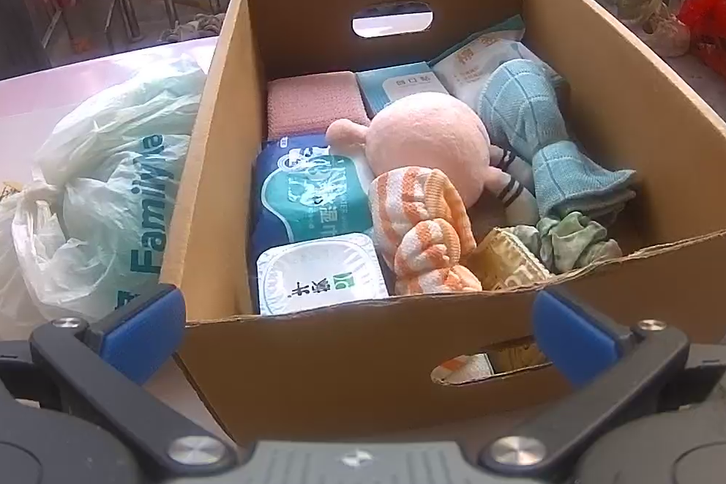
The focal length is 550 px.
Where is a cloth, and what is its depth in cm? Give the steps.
Position in the image: (424, 239)
Opposite edges: (373, 238), (470, 225)
Apparent span = √((470 − 373)² + (238 − 225)²) = 98 px
Physical span ≈ 5.4 cm
Distance = focal length × physical span / apparent span = 550 × 5.4 / 98 = 30.3 cm
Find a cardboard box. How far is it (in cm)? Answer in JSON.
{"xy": [387, 341], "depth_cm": 21.1}
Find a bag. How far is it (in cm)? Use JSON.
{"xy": [713, 17], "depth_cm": 121.4}
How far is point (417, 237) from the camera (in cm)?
28.3
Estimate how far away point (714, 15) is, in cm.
120.6
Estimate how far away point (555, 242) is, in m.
0.315
